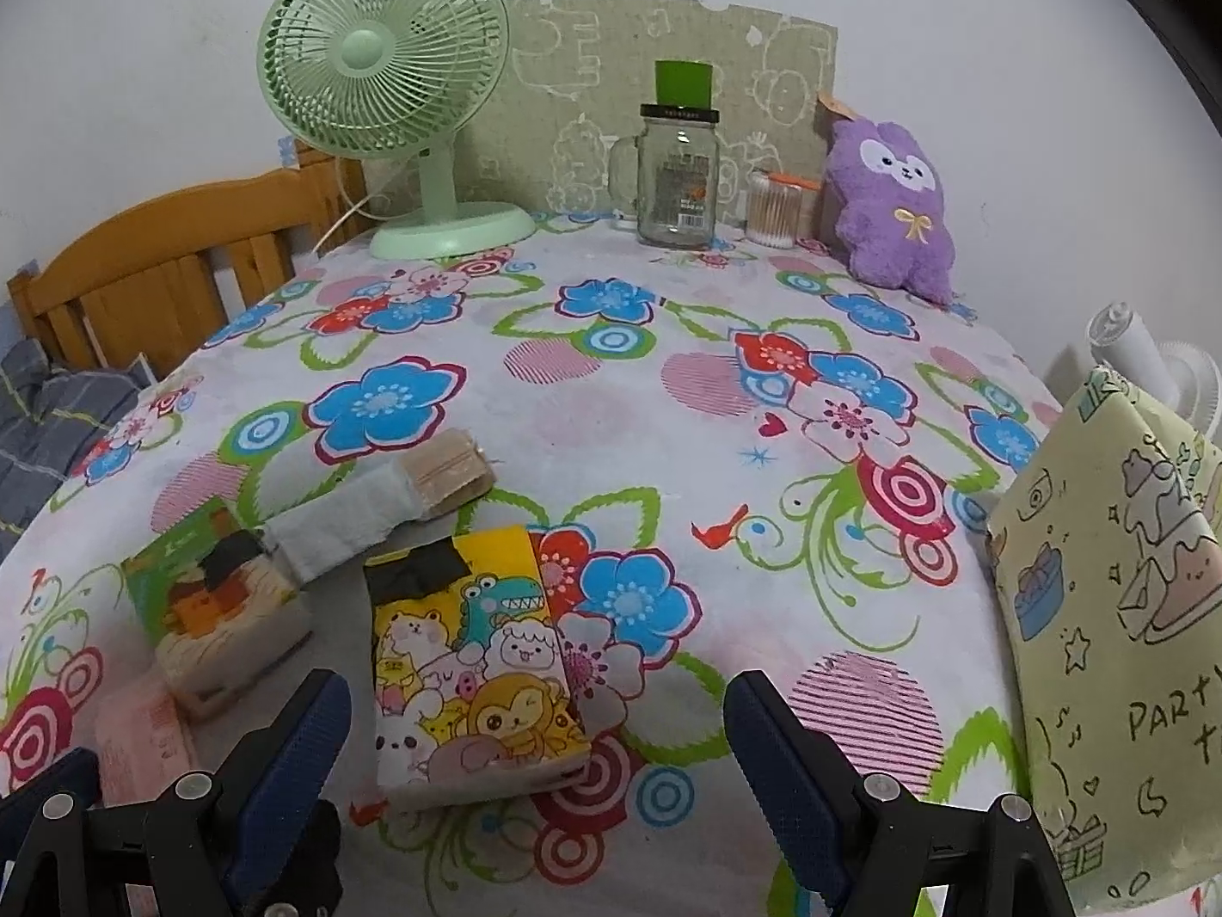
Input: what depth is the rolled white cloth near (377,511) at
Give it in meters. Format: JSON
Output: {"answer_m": 0.178}
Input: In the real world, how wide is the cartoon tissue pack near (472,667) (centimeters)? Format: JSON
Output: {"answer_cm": 4.8}
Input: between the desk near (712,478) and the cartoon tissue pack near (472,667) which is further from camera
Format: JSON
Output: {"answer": "desk"}
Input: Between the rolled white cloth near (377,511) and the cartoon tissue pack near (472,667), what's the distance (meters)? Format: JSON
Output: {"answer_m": 0.077}
